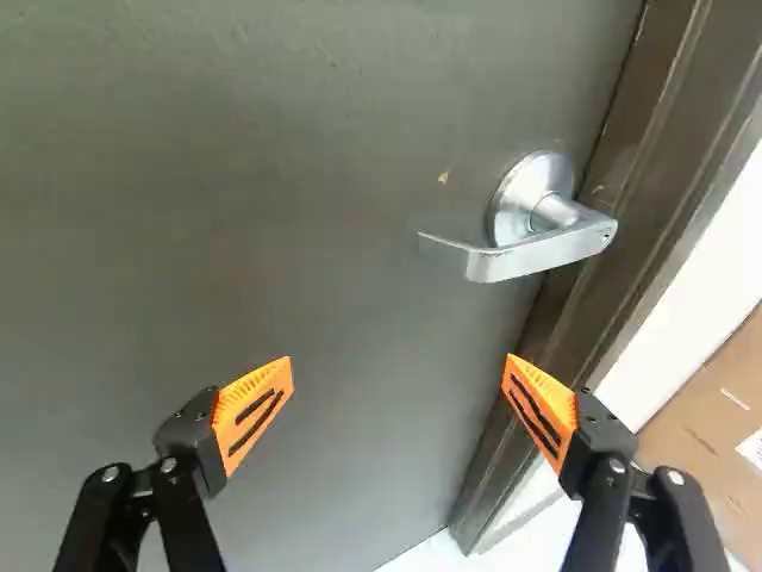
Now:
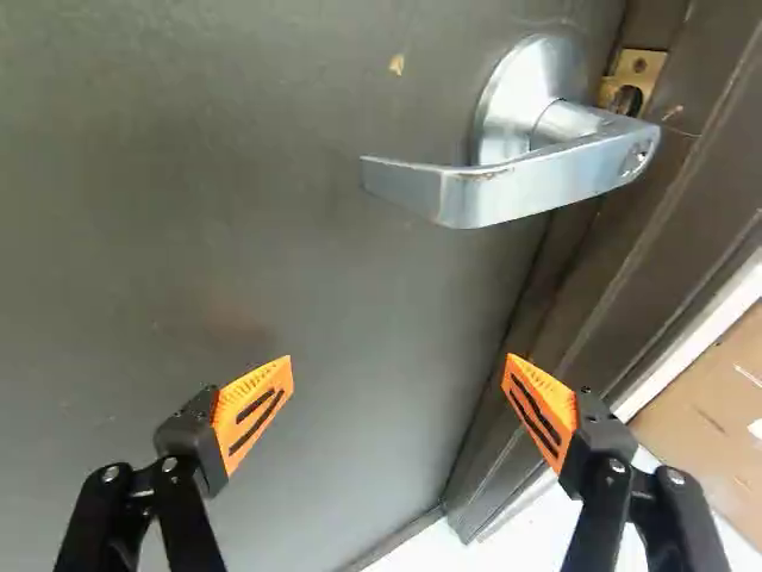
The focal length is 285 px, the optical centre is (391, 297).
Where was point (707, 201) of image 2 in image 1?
[623, 245]
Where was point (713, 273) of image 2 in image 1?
[632, 293]
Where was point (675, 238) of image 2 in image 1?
[606, 269]
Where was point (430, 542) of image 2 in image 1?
[430, 553]
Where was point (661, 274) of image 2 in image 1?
[600, 294]
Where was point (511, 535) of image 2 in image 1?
[510, 549]
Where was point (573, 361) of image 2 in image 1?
[548, 362]
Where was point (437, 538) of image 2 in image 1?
[438, 549]
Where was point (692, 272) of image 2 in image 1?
[619, 292]
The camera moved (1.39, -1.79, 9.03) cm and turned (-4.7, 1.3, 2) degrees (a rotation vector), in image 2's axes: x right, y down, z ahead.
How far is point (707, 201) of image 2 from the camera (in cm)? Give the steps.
In image 1: (623, 245)
Lens distortion: too large to triangulate
Depth ≈ 16.2 cm
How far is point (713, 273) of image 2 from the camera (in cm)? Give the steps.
In image 1: (632, 293)
Lens distortion: too large to triangulate
Depth ≈ 17.2 cm
